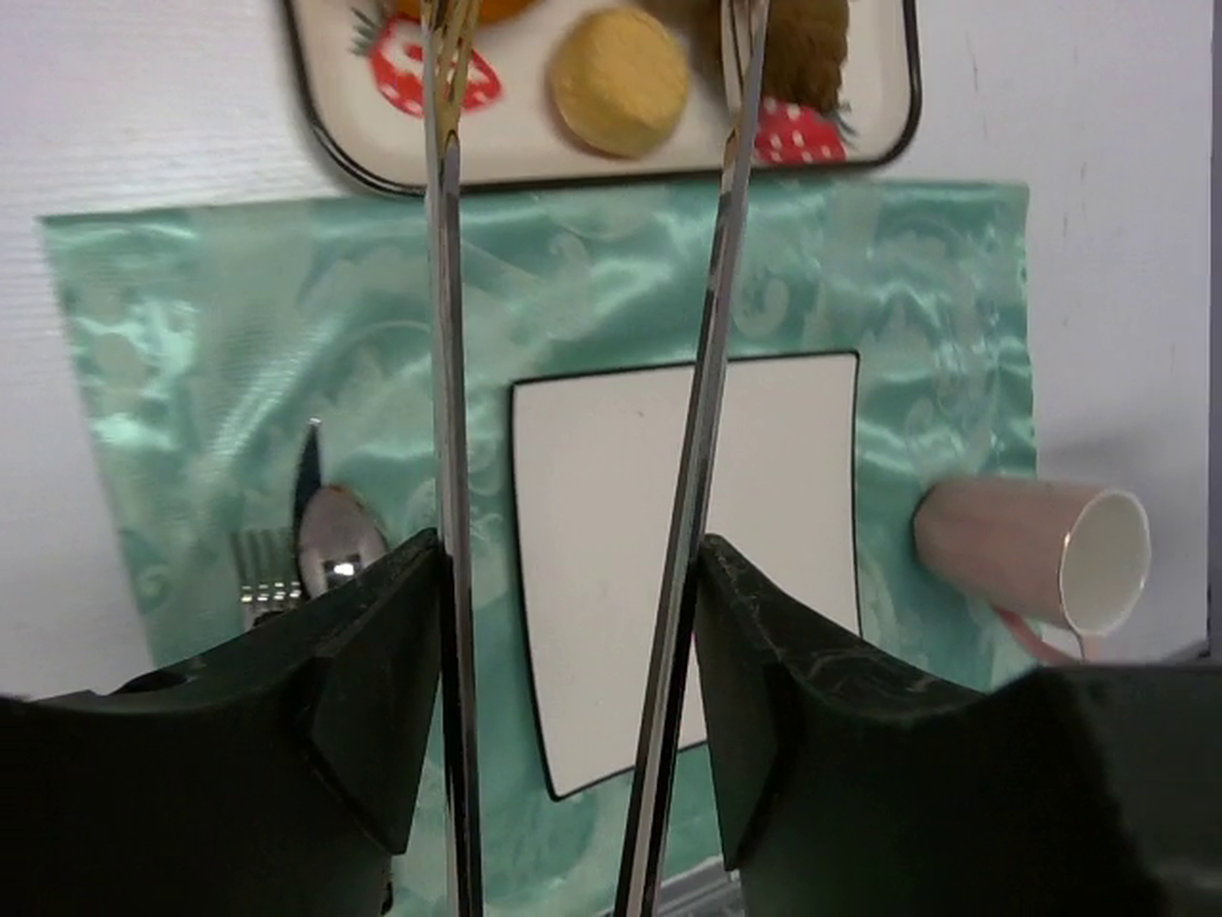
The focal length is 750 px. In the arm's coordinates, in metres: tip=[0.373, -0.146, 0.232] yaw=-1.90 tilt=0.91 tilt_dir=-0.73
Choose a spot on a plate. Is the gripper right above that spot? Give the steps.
Plate: at (358, 58)
Going straight down, the gripper lands at: (374, 473)
Gap right in the image ≈ -0.006 m
Gap up in the image ≈ 0.182 m
Image right, in the arm's axes = (cos(yaw), sin(yaw)) = (cos(-1.90), sin(-1.90)) = (-0.323, -0.946)
Image up, in the arm's axes = (-sin(yaw), cos(yaw)) = (0.946, -0.323)
Move = gap right × image right + gap up × image up = -0.006 × (-0.323, -0.946) + 0.182 × (0.946, -0.323) = (0.174, -0.053) m
New position = tip + move = (0.373, -0.146) + (0.174, -0.053) = (0.547, -0.199) m
Distance to move = √(0.174² + (-0.053)²) = 0.182 m
Lined up (within 0.02 m)? 0.182 ≥ 0.02, so no
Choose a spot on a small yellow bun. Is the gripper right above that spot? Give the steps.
Small yellow bun: at (617, 75)
Going straight down, the gripper lands at: (374, 473)
Gap right in the image ≈ 0.100 m
Gap up in the image ≈ 0.179 m
Image right, in the arm's axes = (cos(yaw), sin(yaw)) = (cos(-1.90), sin(-1.90)) = (-0.323, -0.946)
Image up, in the arm's axes = (-sin(yaw), cos(yaw)) = (0.946, -0.323)
Move = gap right × image right + gap up × image up = 0.100 × (-0.323, -0.946) + 0.179 × (0.946, -0.323) = (0.137, -0.152) m
New position = tip + move = (0.373, -0.146) + (0.137, -0.152) = (0.510, -0.298) m
Distance to move = √(0.137² + (-0.152)²) = 0.205 m
Lined up (within 0.02 m)? 0.205 ≥ 0.02, so no
